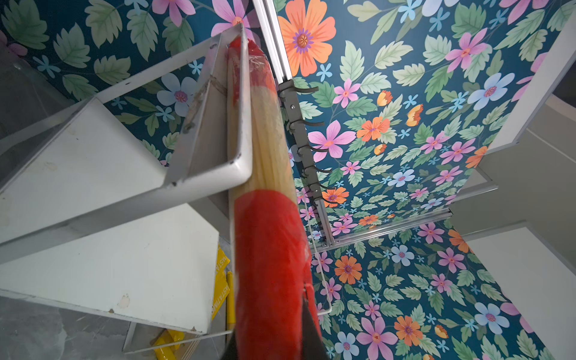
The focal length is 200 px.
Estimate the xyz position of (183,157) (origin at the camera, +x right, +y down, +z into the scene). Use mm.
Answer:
(-41, -10, 89)

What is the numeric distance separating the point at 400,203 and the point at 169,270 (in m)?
0.85

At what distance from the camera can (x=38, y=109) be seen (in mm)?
326

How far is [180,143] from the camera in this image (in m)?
0.10

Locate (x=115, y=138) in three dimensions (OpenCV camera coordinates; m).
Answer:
(-0.205, -0.052, 0.257)

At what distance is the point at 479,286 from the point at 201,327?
3.248 feet

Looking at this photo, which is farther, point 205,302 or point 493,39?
point 493,39

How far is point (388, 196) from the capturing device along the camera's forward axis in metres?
0.77

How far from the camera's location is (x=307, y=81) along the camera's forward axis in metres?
0.43

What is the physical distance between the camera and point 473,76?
1.467 ft

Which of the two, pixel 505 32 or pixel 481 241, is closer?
pixel 505 32

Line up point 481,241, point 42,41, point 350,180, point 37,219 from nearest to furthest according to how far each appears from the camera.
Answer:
point 37,219 → point 42,41 → point 350,180 → point 481,241

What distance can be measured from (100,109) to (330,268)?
0.97 meters

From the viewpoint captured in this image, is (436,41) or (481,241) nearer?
(436,41)

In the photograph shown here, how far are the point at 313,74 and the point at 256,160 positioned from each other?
0.40 metres

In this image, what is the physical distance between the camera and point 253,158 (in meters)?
0.09

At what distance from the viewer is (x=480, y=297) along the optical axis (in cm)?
73.2

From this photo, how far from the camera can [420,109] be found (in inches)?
19.59

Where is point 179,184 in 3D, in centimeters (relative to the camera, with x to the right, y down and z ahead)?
(-3.8, 0.1, 8.0)

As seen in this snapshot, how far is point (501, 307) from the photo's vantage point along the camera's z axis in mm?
702

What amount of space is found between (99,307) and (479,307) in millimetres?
1085

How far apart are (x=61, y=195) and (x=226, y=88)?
180 mm

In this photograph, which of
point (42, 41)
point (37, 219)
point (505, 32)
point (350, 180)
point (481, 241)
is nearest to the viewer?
point (37, 219)
